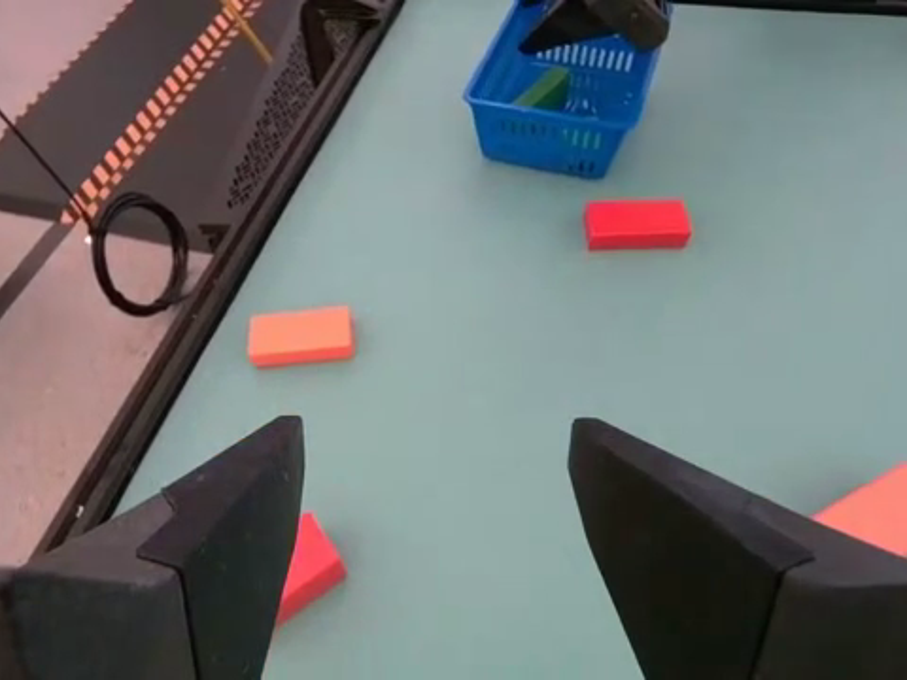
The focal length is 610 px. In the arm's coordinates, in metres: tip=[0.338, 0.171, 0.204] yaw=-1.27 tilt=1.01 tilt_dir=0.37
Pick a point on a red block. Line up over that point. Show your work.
Red block: pixel (308, 563)
Where the gripper would land: (458, 666)
Error right in the picture ≈ -0.064 m
Error up in the picture ≈ 0.038 m
Picture right, in the arm's axes = (cos(yaw), sin(yaw)) = (cos(-1.27), sin(-1.27)) = (0.296, -0.955)
Picture up, in the arm's axes = (-sin(yaw), cos(yaw)) = (0.955, 0.296)
Move = error right × picture right + error up × picture up = -0.064 × (0.296, -0.955) + 0.038 × (0.955, 0.296) = (0.017, 0.072) m
Goal = tip + move = (0.338, 0.171) + (0.017, 0.072) = (0.355, 0.243) m
Length of the move = √(0.017² + 0.072²) = 0.074 m
Lined up to begin with (within 0.02 m)? 0.074 ≥ 0.02, so no
